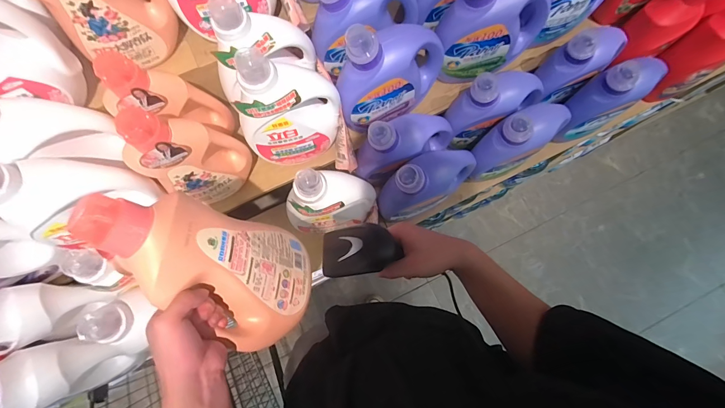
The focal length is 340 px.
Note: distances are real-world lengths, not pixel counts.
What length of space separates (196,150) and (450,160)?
19.53 inches

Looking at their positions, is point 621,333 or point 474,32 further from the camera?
point 474,32

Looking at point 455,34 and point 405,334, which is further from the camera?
point 455,34

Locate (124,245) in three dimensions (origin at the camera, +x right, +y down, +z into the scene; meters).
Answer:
(-0.257, 0.045, 0.371)

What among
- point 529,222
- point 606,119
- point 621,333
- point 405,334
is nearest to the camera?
point 621,333

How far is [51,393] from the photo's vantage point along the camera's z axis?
0.60 meters

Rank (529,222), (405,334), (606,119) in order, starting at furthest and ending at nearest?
(529,222) > (606,119) > (405,334)

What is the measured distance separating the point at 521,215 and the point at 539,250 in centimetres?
20.3

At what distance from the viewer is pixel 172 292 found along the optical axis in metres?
0.39

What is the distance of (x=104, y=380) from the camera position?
0.75 m

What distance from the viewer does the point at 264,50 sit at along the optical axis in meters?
0.61

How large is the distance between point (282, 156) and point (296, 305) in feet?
1.20

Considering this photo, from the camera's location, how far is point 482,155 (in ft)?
2.63

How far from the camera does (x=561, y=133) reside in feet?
2.97

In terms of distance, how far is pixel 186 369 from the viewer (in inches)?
14.05

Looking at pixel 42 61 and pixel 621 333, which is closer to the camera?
pixel 621 333

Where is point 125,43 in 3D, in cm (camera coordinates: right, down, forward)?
(-44.4, -30.0, 64.3)

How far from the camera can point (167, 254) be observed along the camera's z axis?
0.38m

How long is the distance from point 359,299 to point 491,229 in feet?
2.58

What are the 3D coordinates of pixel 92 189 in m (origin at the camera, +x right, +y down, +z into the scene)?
(-0.462, -0.025, 0.586)

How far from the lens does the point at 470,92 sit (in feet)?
2.44

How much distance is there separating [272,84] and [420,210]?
425 mm

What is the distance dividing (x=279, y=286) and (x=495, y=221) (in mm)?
1554
